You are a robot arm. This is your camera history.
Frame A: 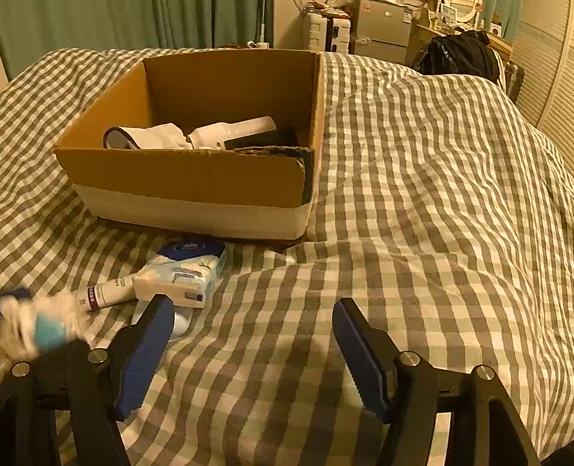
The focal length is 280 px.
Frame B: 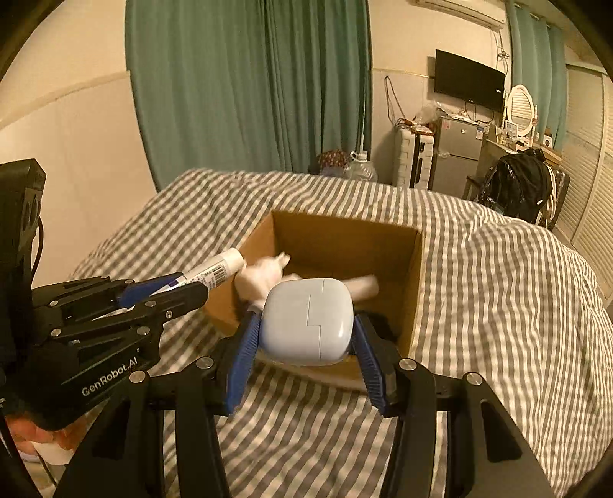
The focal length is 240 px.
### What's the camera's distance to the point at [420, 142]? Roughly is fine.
~145 centimeters

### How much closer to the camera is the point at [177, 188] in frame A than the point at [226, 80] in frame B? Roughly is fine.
91 centimeters

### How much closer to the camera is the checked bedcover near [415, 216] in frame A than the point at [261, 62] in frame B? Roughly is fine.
129 centimeters

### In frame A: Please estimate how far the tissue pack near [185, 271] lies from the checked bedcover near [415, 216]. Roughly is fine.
~18 centimeters

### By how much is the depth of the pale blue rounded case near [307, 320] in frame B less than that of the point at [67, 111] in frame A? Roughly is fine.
20 centimeters

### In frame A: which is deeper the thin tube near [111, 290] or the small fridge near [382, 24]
the small fridge

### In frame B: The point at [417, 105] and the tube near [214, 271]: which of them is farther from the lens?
the point at [417, 105]

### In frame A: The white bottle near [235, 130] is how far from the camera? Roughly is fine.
~29 centimeters

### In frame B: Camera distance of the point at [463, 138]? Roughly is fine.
~136 centimeters

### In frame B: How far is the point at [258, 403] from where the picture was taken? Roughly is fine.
~24 centimeters

